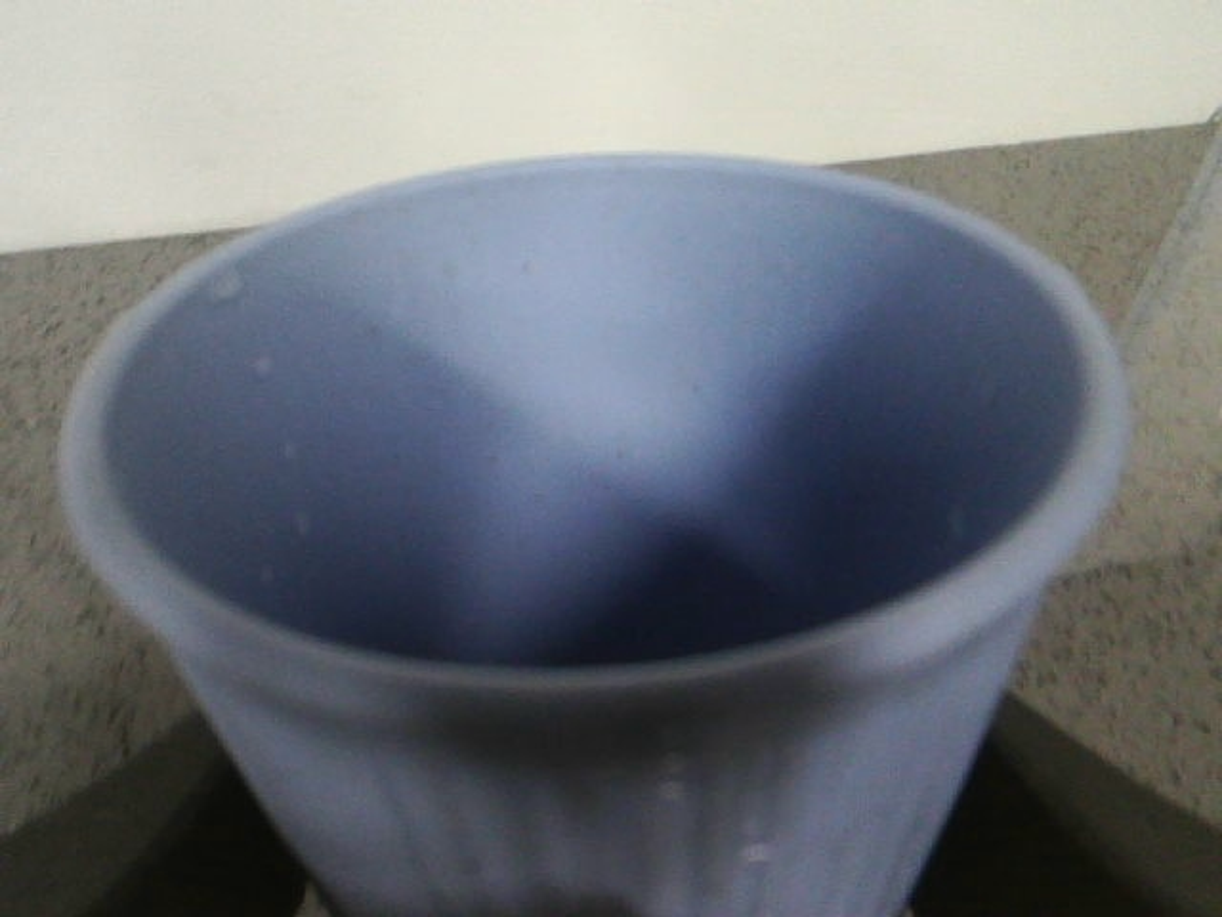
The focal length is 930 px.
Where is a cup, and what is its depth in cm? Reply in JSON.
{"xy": [587, 524], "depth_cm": 12.9}
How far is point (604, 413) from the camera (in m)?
0.123
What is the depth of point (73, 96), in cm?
29.3
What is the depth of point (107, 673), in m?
0.209
